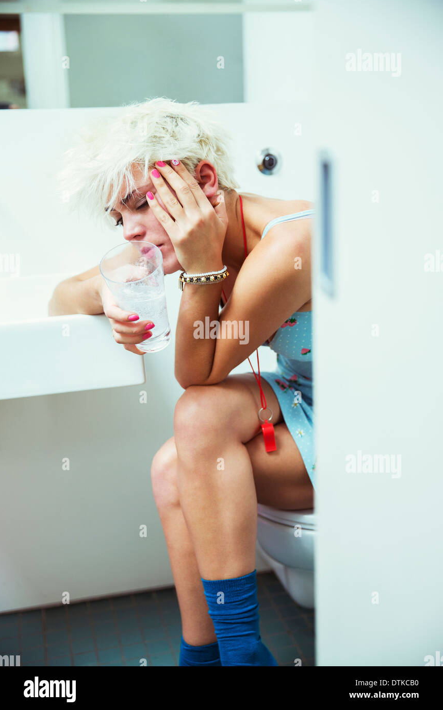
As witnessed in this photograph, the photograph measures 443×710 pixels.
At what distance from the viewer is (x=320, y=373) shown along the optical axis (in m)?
0.58

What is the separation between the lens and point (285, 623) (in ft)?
4.09

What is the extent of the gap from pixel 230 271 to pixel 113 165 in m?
0.32

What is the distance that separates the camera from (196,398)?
3.01 feet

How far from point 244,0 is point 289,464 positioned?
80cm

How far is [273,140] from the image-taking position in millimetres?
1273

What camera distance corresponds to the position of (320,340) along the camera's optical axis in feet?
1.90

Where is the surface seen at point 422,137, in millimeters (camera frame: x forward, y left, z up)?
(607, -205, 222)

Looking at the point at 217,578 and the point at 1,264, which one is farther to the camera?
the point at 1,264

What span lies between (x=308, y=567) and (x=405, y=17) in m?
0.78

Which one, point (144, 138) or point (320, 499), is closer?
point (320, 499)

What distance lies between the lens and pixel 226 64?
1376mm

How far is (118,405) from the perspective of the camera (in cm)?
131

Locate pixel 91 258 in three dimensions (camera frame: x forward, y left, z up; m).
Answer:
(1.26, 0.28, 0.21)

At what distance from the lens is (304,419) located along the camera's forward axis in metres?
0.99

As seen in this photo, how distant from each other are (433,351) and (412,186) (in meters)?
0.18

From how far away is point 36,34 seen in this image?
138 centimetres

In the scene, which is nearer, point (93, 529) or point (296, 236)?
point (296, 236)

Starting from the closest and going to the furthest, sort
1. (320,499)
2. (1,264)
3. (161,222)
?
(320,499) → (161,222) → (1,264)

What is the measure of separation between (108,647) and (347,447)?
0.84 metres

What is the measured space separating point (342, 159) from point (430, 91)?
14 cm

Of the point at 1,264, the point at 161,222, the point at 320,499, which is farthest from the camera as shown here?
the point at 1,264

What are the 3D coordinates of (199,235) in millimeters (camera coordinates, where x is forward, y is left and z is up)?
(848, 32, 171)
